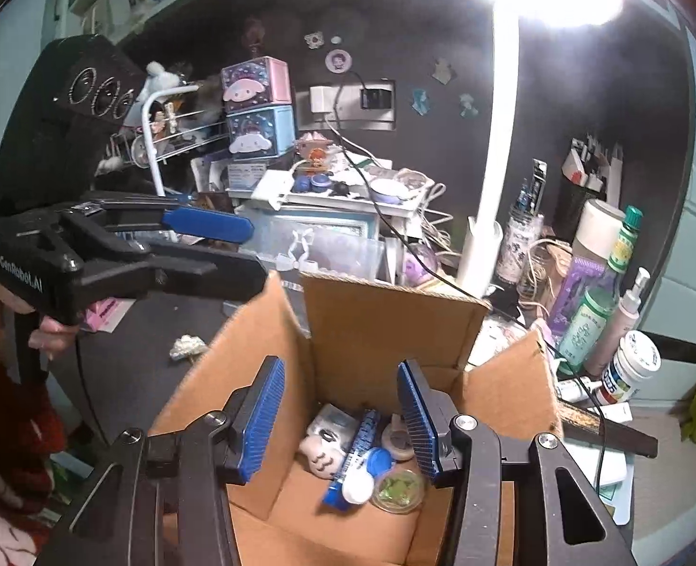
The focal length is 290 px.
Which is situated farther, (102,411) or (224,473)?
(102,411)

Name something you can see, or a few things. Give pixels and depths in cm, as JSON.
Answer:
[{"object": "crumpled white scrap", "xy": [188, 347], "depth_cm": 34.7}, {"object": "open cardboard box", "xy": [385, 318], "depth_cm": 20.7}, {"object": "blue-capped round container", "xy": [366, 475], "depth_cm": 21.3}, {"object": "small green-filled jar", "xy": [397, 489], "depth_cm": 20.7}]

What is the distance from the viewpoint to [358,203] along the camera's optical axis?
0.397m

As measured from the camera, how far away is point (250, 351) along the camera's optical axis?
0.587 ft

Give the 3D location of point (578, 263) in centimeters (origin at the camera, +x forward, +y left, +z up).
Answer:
(31.6, -32.6, 2.9)

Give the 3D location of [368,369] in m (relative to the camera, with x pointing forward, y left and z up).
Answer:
(0.246, -0.018, -0.075)

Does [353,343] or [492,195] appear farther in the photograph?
[492,195]

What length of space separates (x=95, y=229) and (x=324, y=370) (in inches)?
9.03

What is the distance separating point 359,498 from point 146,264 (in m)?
0.232

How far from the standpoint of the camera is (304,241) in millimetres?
423

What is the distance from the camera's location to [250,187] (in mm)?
470

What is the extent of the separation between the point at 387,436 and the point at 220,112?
2.162 ft

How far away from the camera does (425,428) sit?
7.9 cm

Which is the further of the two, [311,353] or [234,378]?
[311,353]

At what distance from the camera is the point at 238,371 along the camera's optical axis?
0.544 feet

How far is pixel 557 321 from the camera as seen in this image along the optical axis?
0.365 meters

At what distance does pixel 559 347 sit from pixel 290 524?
1.245 feet

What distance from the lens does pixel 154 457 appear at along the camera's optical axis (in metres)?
0.057
